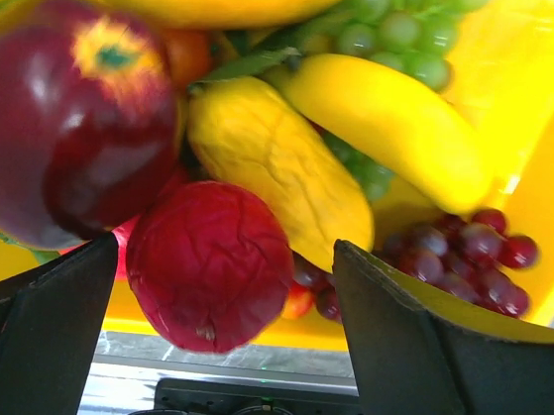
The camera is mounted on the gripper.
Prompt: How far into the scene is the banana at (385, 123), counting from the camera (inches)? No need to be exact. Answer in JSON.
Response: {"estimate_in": 6}

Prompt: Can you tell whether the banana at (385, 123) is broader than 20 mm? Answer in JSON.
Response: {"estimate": true}

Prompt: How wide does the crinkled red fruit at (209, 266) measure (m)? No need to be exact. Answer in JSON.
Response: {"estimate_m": 0.06}

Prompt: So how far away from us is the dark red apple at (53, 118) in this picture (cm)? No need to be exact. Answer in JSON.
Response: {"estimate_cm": 10}

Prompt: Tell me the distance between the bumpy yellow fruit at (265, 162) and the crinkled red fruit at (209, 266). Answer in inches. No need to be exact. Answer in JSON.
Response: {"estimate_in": 2}

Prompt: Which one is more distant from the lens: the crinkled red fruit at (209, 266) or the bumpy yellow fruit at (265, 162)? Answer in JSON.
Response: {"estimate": "bumpy yellow fruit"}

